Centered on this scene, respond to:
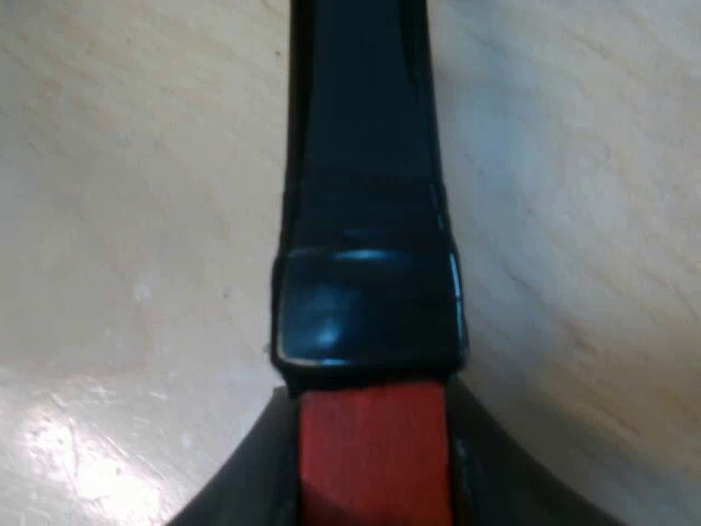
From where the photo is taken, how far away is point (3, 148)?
16.8cm

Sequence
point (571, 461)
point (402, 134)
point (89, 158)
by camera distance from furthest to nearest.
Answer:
1. point (89, 158)
2. point (571, 461)
3. point (402, 134)

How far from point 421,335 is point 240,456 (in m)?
0.03

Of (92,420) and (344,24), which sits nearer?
(344,24)

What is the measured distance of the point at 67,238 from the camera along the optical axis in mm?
162

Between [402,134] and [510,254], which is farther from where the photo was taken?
[510,254]

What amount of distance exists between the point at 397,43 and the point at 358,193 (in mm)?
24

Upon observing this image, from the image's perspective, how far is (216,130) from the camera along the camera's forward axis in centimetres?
16.7

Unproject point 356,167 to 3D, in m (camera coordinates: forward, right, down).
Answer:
(0.091, -0.001, -0.015)

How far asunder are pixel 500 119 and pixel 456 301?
0.292 feet

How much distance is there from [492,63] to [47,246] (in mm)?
118

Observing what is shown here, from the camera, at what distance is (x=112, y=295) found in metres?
0.16

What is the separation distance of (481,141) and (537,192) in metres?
0.02

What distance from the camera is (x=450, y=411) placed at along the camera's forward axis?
91 mm

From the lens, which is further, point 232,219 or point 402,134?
point 232,219

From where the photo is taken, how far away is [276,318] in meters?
0.09

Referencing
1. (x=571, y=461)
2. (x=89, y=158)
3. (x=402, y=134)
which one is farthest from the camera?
(x=89, y=158)

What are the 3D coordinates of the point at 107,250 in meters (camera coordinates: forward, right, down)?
(0.160, -0.060, -0.006)

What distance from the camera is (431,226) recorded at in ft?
0.30

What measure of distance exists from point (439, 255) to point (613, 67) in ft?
0.35

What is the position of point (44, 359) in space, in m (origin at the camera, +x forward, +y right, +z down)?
(0.154, -0.072, 0.019)

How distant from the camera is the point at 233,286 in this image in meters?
0.16

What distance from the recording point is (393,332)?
3.39 inches
